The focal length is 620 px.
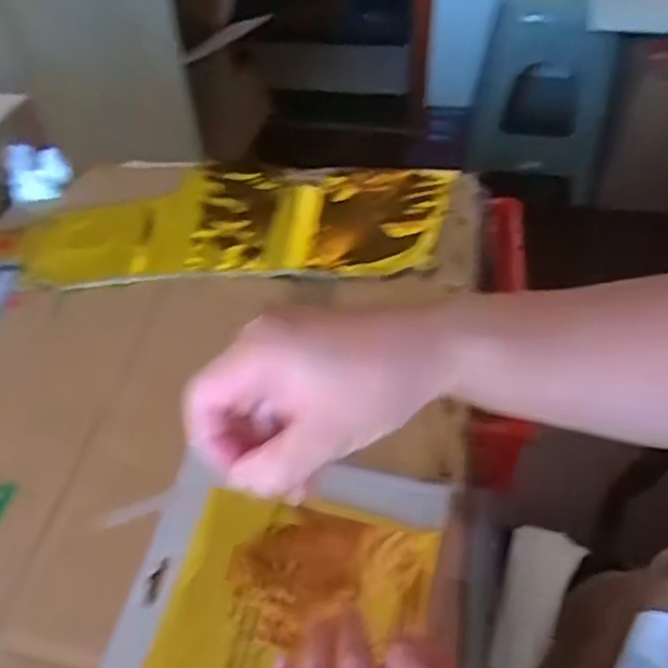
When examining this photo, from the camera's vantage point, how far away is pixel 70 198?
2.074 feet

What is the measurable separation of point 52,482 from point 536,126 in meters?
1.842

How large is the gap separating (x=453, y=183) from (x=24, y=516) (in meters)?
0.461

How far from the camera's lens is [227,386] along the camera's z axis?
25.6 cm

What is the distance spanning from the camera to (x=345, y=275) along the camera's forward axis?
52.4cm

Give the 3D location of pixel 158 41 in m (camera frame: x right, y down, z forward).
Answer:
(-0.386, -0.629, 1.353)

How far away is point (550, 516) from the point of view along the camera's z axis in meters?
0.641

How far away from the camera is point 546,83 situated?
194.1 cm

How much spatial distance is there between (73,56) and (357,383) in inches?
53.28

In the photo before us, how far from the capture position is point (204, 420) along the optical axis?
26.5 cm

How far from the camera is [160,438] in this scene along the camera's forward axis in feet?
1.386

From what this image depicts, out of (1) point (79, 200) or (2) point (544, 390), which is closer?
(2) point (544, 390)

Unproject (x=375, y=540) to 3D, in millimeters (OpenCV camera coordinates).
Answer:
(23, 121, 362)

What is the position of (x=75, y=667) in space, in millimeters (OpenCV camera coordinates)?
(-137, 176, 312)

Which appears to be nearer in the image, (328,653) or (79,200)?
(328,653)

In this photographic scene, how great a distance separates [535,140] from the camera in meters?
1.954

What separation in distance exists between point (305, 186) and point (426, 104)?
1976 mm

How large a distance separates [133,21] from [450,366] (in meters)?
1.331

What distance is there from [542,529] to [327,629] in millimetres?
408

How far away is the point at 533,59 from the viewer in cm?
186.5
